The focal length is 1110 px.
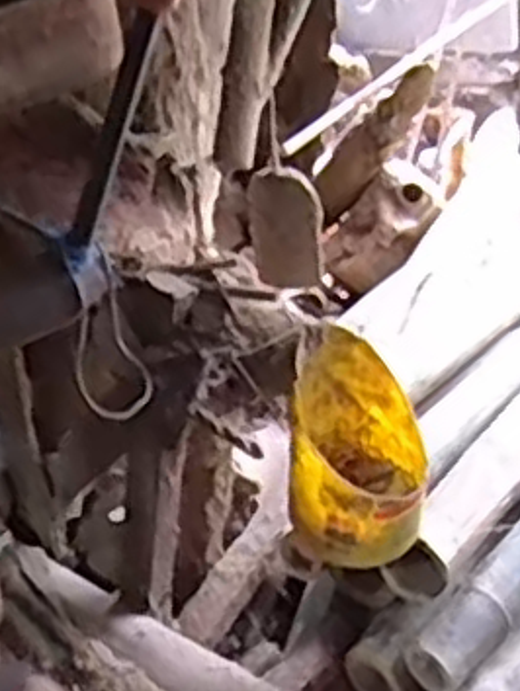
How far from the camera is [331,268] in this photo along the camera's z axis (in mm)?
1493

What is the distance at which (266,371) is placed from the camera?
72.5cm

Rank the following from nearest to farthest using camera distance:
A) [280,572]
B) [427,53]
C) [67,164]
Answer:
[67,164]
[280,572]
[427,53]

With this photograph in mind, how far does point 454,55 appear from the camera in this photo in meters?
2.051

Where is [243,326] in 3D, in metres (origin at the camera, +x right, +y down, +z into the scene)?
(-0.011, -0.013, 0.749)

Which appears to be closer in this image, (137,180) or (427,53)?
(137,180)

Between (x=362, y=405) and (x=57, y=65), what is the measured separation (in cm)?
55.8

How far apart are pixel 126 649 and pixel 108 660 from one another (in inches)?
0.80

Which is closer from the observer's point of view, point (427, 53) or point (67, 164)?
point (67, 164)

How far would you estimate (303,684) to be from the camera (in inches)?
34.52

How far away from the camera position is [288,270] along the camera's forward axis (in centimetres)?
89.6

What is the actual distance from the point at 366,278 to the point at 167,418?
2.506ft

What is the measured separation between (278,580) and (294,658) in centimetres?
6.8

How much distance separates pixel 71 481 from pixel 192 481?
0.360 feet

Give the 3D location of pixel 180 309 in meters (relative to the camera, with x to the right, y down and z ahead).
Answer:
(-0.050, -0.024, 0.718)

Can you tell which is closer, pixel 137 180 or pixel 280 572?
pixel 137 180

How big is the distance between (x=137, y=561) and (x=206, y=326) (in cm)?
23.8

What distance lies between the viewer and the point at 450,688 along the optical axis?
82.7 cm

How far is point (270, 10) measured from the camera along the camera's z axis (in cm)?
78.4

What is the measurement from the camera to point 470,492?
0.901 m

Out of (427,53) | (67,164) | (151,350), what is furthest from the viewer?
(427,53)

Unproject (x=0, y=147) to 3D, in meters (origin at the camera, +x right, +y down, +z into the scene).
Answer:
(-0.188, -0.145, 0.814)

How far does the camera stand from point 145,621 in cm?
86.5
